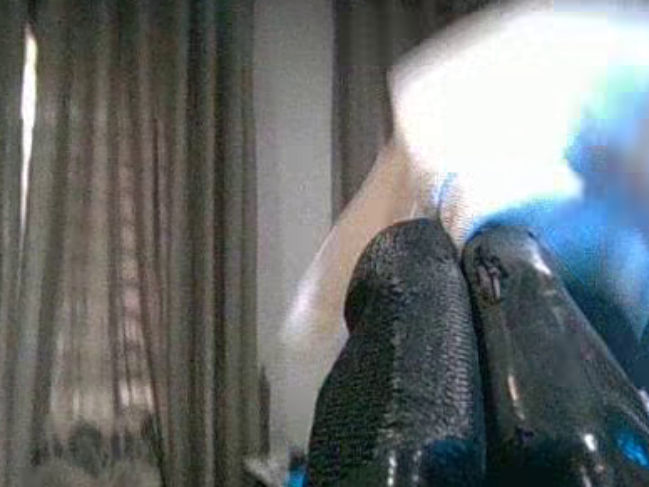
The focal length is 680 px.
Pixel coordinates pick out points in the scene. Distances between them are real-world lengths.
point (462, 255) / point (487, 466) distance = 3 cm
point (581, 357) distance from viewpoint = 6 cm
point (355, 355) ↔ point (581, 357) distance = 2 cm
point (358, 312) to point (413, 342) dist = 1 cm
